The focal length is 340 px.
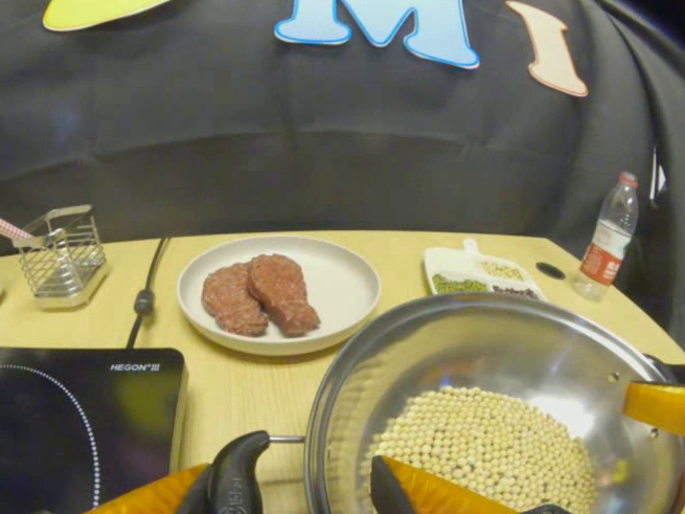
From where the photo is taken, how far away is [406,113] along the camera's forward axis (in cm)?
55.0

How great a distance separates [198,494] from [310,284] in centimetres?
31.4

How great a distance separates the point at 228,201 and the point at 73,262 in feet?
0.950

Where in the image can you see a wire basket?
(63, 253)

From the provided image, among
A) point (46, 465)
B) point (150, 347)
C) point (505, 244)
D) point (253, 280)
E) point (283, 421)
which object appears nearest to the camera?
point (46, 465)

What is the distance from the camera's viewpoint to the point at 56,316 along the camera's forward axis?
28.5 centimetres

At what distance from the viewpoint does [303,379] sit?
0.872ft

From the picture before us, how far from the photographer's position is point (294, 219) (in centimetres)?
59.1

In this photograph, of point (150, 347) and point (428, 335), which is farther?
point (150, 347)

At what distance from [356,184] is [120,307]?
0.440 metres

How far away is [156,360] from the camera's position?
0.191m

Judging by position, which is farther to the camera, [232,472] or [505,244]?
[505,244]

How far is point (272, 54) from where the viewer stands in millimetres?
445

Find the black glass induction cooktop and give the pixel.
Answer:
(27, 421)

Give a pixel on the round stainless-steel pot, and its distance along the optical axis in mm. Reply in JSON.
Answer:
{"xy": [466, 339], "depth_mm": 248}

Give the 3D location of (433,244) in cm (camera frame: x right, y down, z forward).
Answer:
(15.6, -2.7, 55.9)

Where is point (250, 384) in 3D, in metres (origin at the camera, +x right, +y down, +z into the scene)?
(-0.075, 0.120, 0.251)

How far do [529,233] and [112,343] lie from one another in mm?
855

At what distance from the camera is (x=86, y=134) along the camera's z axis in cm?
39.6

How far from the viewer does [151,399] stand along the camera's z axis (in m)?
0.159
